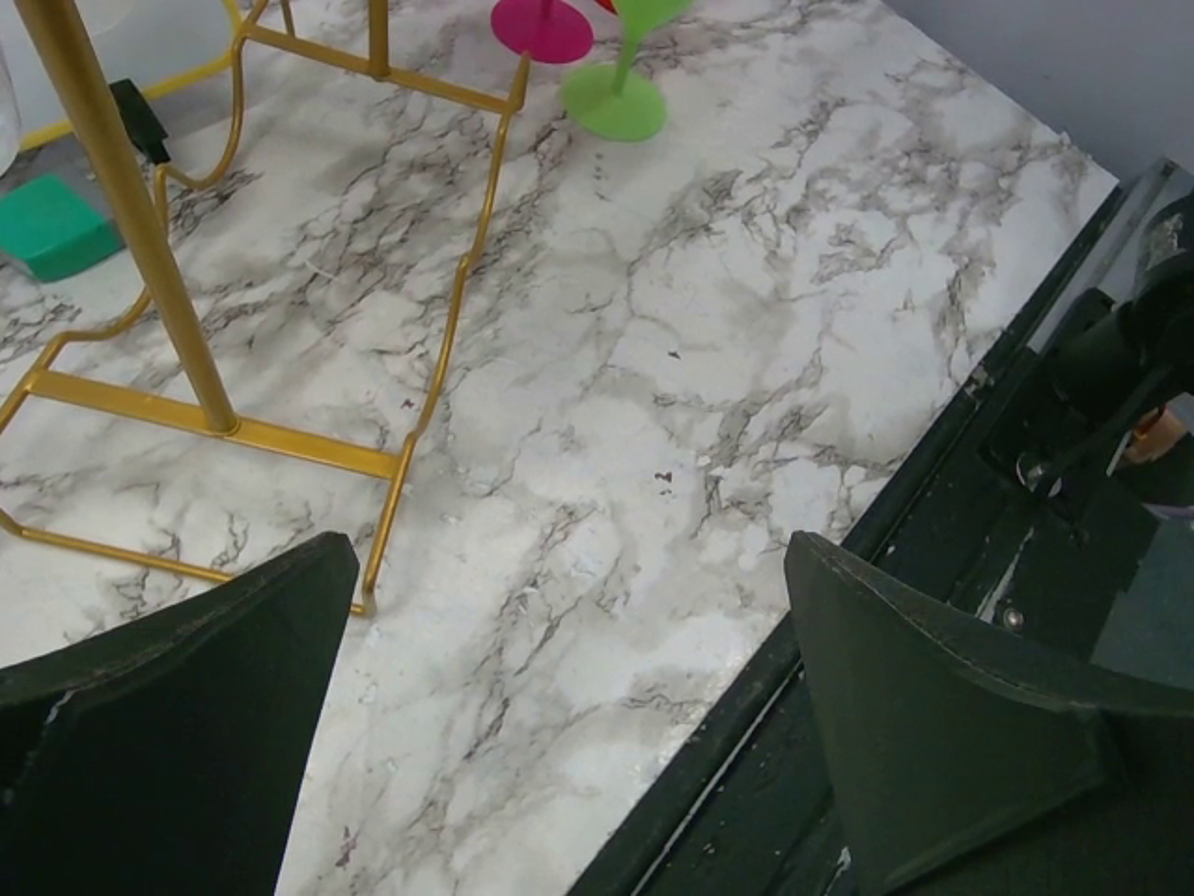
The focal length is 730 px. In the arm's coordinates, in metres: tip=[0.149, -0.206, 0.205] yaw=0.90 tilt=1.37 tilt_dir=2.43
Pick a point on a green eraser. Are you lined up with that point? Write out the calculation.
Green eraser: at (51, 232)
Spot straight below the gripper: (486, 706)
Offset right in the picture ≈ -0.226 m
Offset up in the picture ≈ 0.204 m
Picture right, in the arm's axes = (cos(yaw), sin(yaw)) = (cos(0.90), sin(0.90)) = (0.622, 0.783)
Picture up, in the arm's axes = (-sin(yaw), cos(yaw)) = (-0.783, 0.622)
Move = offset right * picture right + offset up * picture up = -0.226 * (0.622, 0.783) + 0.204 * (-0.783, 0.622) = (-0.300, -0.050) m
New position = tip + move = (0.149, -0.206) + (-0.300, -0.050) = (-0.151, -0.256) m
Length of the move = sqrt((-0.300)^2 + (-0.050)^2) = 0.304 m
Lined up (within 0.02 m)? 0.304 >= 0.02, so no
